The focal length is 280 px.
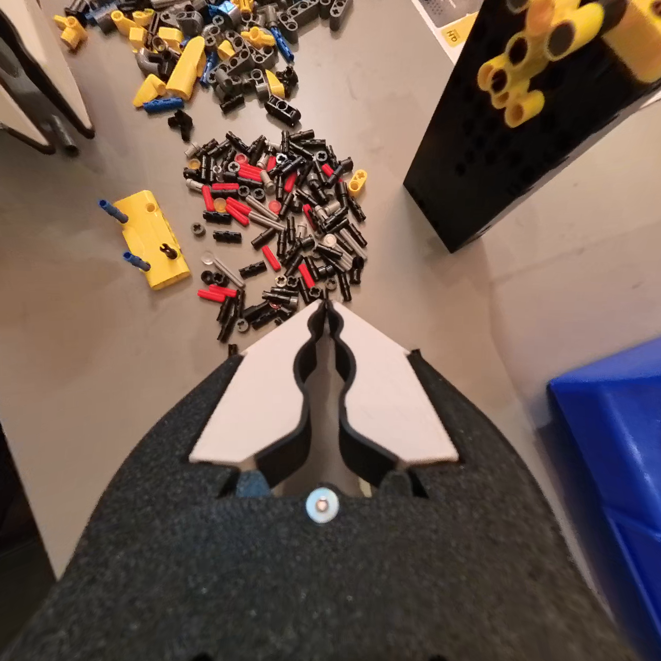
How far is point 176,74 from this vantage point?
175 mm

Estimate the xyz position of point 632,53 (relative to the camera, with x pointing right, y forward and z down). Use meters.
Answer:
(0.075, 0.069, -0.069)

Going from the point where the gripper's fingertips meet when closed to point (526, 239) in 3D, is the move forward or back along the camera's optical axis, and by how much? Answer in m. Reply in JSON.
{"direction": "forward", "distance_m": 0.025}

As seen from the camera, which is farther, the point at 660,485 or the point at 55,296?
the point at 55,296

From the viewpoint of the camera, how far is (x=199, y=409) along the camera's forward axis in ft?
0.250

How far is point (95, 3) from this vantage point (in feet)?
0.593

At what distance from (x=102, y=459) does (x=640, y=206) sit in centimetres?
36.4

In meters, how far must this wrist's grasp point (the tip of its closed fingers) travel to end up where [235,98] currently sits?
0.149

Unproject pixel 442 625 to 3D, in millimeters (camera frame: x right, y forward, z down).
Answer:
(16, 39, 42)

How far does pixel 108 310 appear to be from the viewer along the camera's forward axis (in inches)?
6.35

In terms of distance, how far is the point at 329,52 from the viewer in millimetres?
191

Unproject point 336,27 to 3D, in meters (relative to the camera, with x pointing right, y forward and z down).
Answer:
(0.004, 0.190, -0.208)

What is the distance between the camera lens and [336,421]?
0.518 ft

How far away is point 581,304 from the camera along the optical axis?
0.568 feet

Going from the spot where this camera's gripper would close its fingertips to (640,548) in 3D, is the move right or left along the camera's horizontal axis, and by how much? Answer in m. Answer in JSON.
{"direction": "right", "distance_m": 0.135}

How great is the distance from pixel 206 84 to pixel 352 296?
6.64 inches

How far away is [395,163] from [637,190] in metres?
0.163

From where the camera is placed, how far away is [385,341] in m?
0.104

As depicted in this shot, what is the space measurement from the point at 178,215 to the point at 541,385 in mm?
243

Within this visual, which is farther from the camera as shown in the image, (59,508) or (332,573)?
(59,508)

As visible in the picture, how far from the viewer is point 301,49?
0.190m

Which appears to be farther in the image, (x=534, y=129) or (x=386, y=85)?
(x=386, y=85)

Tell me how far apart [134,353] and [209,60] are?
19.3 centimetres

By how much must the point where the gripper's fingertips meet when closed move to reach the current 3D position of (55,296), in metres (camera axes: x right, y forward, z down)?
(-0.160, 0.008, -0.005)

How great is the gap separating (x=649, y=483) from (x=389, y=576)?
0.136 metres

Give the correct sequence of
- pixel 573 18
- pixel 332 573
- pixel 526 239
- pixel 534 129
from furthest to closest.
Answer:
pixel 526 239 → pixel 534 129 → pixel 573 18 → pixel 332 573

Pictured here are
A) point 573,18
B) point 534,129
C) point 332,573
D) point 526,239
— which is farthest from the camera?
point 526,239
